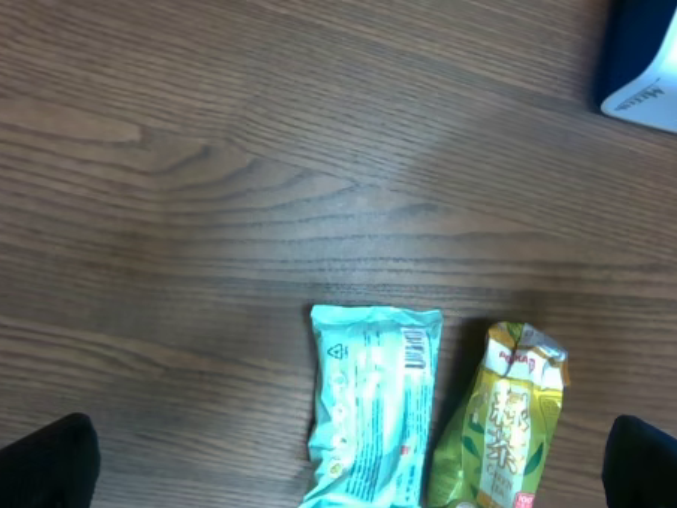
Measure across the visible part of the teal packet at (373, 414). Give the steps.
Physical span ≈ 6.9 cm
Endpoints: (315, 411), (430, 418)
Span in pixels = √((430 − 315)² + (418 − 411)²) = 115 px
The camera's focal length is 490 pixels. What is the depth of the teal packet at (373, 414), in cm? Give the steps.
Depth = focal length × physical span ÷ span in pixels = 490 × 6.9 ÷ 115 = 29.4 cm
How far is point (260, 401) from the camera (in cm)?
30.1
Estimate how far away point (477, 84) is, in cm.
32.0
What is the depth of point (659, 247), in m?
0.351
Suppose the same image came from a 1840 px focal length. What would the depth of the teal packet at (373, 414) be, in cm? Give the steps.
Depth = focal length × physical span ÷ span in pixels = 1840 × 6.9 ÷ 115 = 110.4 cm
